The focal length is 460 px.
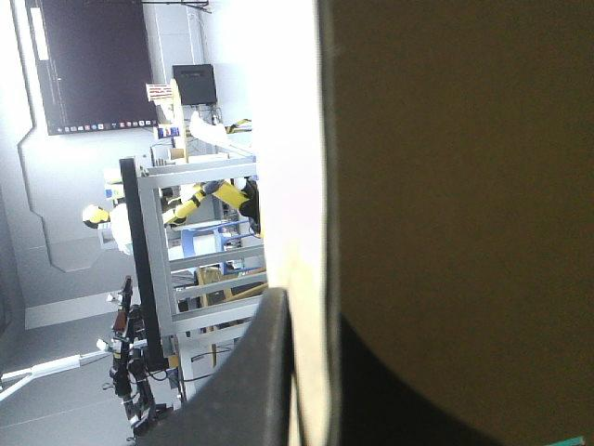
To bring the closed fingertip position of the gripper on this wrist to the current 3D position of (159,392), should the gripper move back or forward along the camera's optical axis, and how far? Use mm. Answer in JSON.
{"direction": "forward", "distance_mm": 1880}

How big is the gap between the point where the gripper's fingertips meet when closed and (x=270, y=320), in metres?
0.025

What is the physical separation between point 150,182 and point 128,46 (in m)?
2.906

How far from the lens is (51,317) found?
12.825 feet

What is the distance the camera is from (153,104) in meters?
4.007

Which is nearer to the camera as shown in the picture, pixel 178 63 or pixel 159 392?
pixel 159 392

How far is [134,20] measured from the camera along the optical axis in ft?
12.730

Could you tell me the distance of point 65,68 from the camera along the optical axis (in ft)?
12.315

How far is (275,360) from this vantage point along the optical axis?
3.22 inches

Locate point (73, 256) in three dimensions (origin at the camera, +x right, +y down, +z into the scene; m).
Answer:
(-1.876, 0.485, 3.957)

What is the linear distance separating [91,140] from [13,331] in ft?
5.542

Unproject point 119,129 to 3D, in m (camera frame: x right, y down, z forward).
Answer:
(-1.492, -0.606, 3.959)

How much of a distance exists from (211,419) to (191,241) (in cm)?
331.6

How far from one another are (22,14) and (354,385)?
14.413 feet

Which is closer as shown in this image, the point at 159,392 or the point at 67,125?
the point at 159,392

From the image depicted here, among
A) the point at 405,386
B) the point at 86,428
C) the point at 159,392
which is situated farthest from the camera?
the point at 86,428

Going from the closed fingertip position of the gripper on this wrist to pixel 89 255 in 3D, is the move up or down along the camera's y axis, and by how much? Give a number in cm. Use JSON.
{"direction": "down", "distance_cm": 44.3}

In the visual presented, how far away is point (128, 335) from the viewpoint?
5.713ft

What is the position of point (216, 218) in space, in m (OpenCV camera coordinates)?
(-0.627, 0.153, 3.757)

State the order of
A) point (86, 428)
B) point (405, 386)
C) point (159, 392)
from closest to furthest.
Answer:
1. point (405, 386)
2. point (159, 392)
3. point (86, 428)

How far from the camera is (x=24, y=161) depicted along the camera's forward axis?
12.298ft

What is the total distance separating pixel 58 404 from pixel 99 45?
2771mm

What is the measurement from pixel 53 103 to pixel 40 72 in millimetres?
257

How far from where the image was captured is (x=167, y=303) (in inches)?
59.88

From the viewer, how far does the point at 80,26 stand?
3.746m

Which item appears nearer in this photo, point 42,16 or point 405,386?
point 405,386

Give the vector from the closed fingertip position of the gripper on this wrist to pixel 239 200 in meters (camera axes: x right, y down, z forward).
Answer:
(-0.360, -0.031, 2.954)
